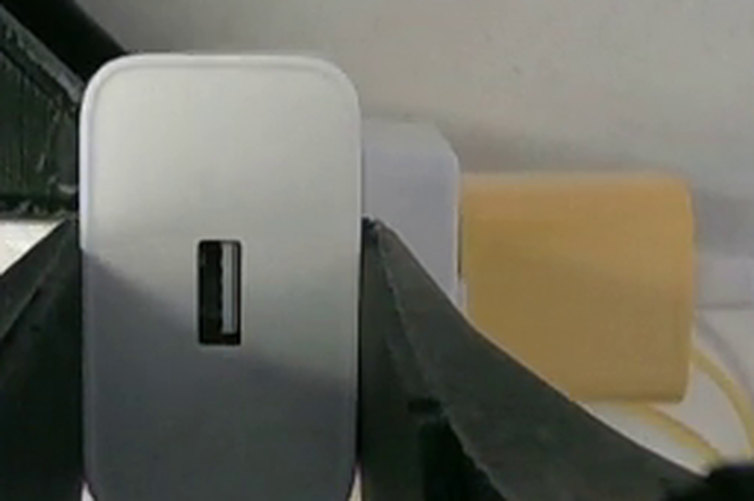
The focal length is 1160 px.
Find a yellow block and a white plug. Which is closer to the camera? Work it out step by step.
Yellow block: pixel (576, 259), depth ≈ 23.3 cm
White plug: pixel (218, 200), depth ≈ 12.5 cm
Comparison: 12.5 < 23.3
Closer to the camera: white plug
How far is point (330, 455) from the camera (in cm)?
13.1
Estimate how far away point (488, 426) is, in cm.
8.6
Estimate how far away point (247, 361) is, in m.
0.130
